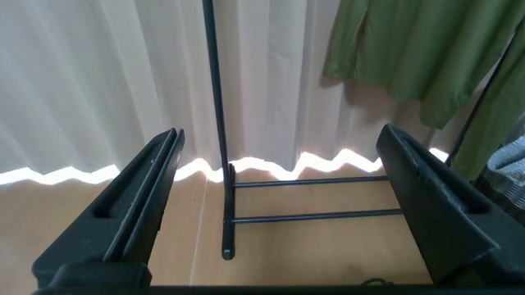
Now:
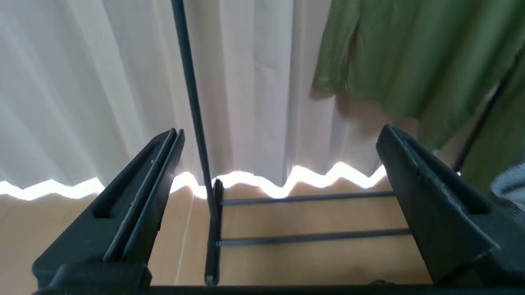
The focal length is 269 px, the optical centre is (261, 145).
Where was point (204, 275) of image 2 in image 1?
[221, 249]
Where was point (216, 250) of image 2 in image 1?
[231, 226]
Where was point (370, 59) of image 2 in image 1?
[377, 47]
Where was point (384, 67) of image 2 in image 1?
[389, 55]
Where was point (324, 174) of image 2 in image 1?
[330, 159]
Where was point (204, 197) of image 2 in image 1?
[219, 180]
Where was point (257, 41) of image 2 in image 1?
[271, 31]
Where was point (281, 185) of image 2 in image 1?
[290, 170]
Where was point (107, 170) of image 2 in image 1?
[124, 157]
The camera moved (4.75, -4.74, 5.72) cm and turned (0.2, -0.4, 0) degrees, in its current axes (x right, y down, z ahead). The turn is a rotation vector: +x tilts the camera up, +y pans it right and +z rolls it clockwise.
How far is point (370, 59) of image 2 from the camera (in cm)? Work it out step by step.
In image 1: (377, 47)
Lens distortion: small
With the camera's turn undone = (377, 47) rotated by (-0.2, 0.4, 0) degrees = (379, 48)
Shift in y = 48 - 59 = -11 px
Pixels from centre = 48 - 145 = -97 px
Depth = (focal length * move down - pixels from centre * move ahead) / shift = (269 * (-4.74) - (-97) * 5.72) / (-11) = (-1275.06 - (-554.84)) / (-11) = -720.22 / (-11) = 65.5 cm
